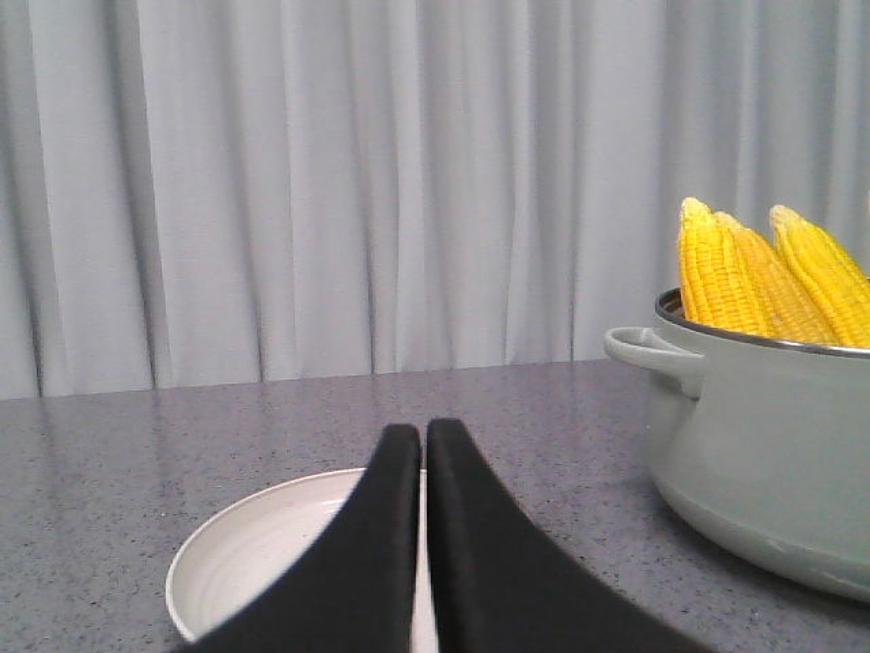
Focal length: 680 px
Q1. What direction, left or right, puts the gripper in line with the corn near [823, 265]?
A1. right

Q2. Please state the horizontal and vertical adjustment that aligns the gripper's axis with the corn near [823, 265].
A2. 10.9 inches right, 3.0 inches down

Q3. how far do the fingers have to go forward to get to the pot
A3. 7.3 inches

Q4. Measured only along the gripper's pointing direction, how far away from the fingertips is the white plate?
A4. 8.8 inches

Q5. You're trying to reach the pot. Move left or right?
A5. right

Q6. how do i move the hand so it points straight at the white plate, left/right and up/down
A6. 3.7 inches left, 8.2 inches down

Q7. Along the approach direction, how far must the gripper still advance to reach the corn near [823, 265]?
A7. 13.0 inches

